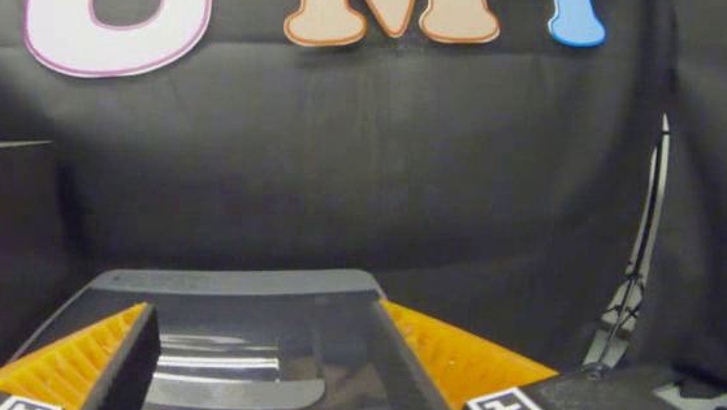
Operator: Could you figure out which of pixel (4, 396) and pixel (229, 306) is farther away?
Robot: pixel (229, 306)
Operator: please estimate depth for pixel (158, 227)
Report lengths in m.
Robot: 0.494 m
Operator: Compare the depth of pixel (273, 313) and pixel (533, 298); which is closer to the camera?
Robot: pixel (273, 313)
Operator: From pixel (269, 316), how far is pixel (229, 306)? Report lengths in m.
Robot: 0.050 m
Operator: From the viewpoint of this shot, is pixel (269, 316) under 1 m away? Write 1 for yes and 0 for no.
Robot: 1
Operator: Work out how far pixel (330, 314) is from the camera's viewpoint. Report lengths in m.
Robot: 0.446 m
